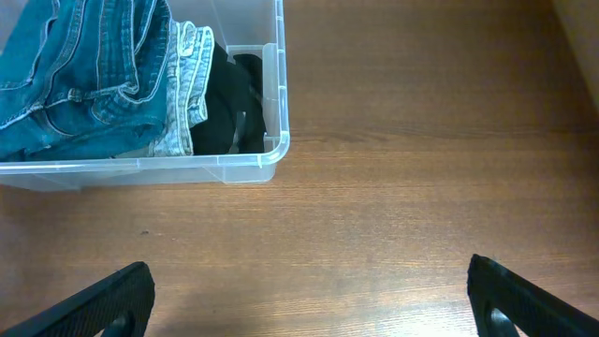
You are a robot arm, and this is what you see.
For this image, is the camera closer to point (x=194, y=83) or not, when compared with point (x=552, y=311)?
no

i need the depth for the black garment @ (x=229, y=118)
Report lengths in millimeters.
379

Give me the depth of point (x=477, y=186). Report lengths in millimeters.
457

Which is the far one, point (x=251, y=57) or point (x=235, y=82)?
point (x=251, y=57)

